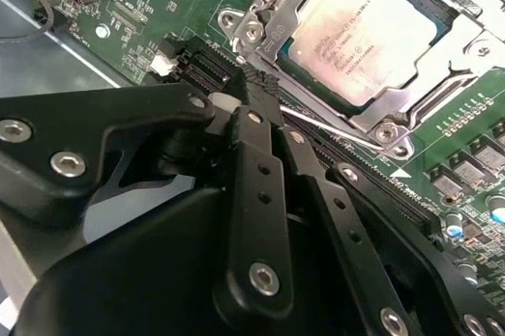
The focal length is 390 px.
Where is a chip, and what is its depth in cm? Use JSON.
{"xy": [359, 51], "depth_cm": 14.4}
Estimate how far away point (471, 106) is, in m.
0.146
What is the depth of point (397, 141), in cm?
16.1
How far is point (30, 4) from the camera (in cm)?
20.7
